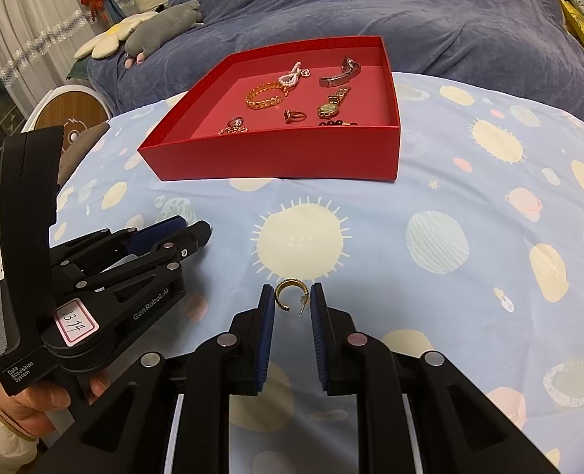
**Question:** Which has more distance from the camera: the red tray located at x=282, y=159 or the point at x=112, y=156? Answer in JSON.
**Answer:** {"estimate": "point at x=112, y=156"}

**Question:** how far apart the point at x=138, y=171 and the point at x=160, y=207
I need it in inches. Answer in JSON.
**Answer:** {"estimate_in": 4.0}

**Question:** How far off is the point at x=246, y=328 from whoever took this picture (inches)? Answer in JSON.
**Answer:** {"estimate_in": 3.5}

